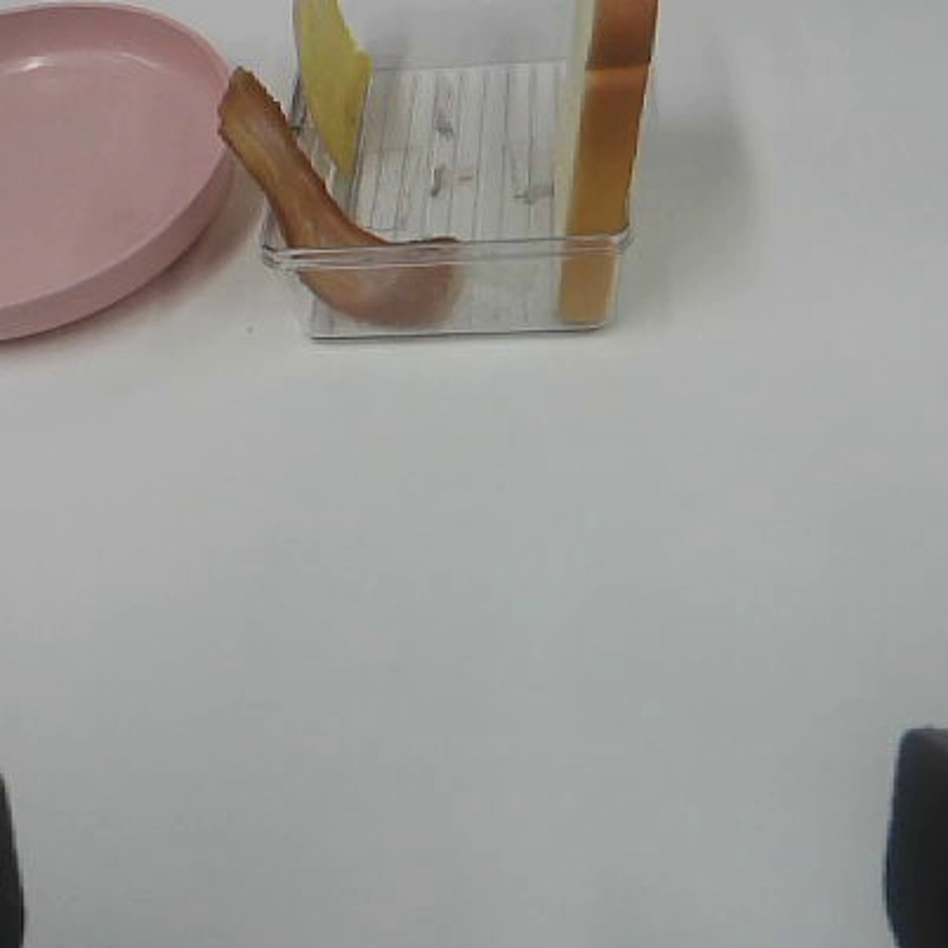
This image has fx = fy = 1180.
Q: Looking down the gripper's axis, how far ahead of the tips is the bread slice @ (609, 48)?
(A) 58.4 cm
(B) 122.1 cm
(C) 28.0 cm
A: (C) 28.0 cm
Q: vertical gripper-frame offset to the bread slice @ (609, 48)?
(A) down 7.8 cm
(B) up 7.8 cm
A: (B) up 7.8 cm
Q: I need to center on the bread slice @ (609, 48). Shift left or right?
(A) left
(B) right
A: (B) right
